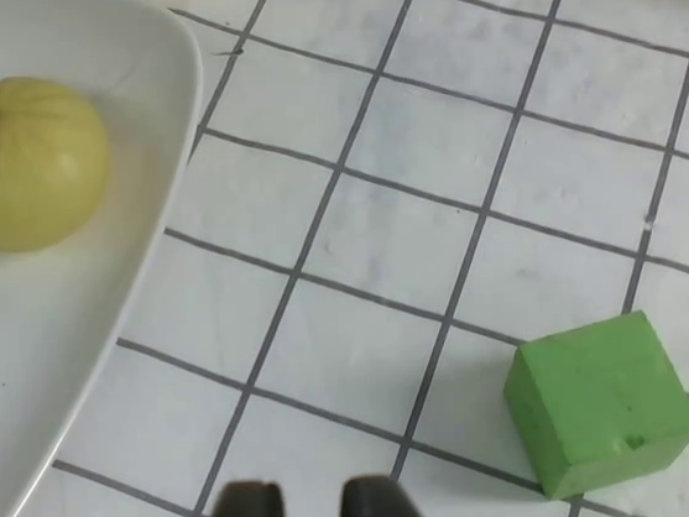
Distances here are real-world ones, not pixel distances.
Operator: What is the Euclidean distance between the spot at (72, 46) and the spot at (542, 487)? Reply in plain English.
Robot: I'd say 20.5 cm.
Operator: For this image, determine the depth of the spot at (72, 46). Reply in plain English.
Robot: It's about 36.8 cm away.
Operator: Can you tell how far the spot at (31, 454) is from the camera? Reply in plain English.
Robot: Roughly 29.8 cm.
Operator: Find the distance between the spot at (343, 443) and the camera. Reply in plain English.
Robot: About 31.7 cm.
Operator: If I'm looking through this camera, how far away is the spot at (68, 78)? Reply in plain English.
Robot: 36.5 cm from the camera.
